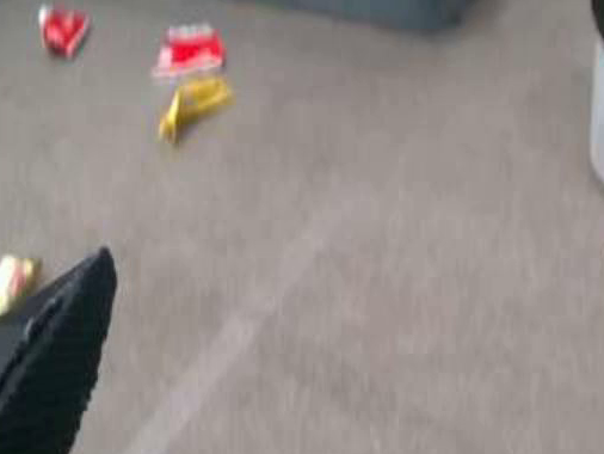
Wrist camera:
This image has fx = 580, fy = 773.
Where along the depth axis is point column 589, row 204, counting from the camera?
About 81.6 centimetres
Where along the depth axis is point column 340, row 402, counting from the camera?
About 66.8 centimetres
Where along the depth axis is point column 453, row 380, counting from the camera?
About 66.4 centimetres
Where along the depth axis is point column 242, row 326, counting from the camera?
About 76.7 centimetres
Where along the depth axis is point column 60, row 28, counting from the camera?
About 142.9 centimetres
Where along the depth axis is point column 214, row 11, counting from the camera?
About 148.3 centimetres
